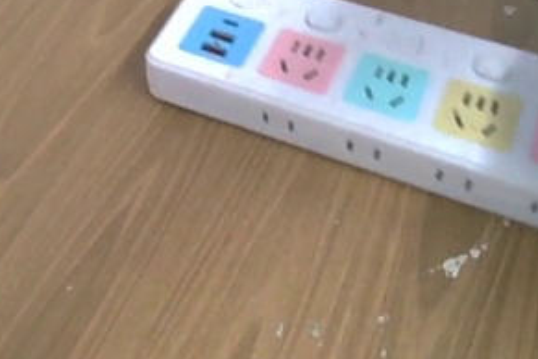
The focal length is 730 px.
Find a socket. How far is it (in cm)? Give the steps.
Pixel: (302, 61)
Edge pixels: (271, 50), (336, 71)
Size in the image = √((336 − 271)² + (71 − 50)²) = 68 px
Actual size ≈ 3.3 cm
Distance from the camera = focal length × actual size ÷ size in the image = 730 × 3.3 ÷ 68 = 35.4 cm
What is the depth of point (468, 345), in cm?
29.6
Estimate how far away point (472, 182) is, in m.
0.32
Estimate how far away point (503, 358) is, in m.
0.29
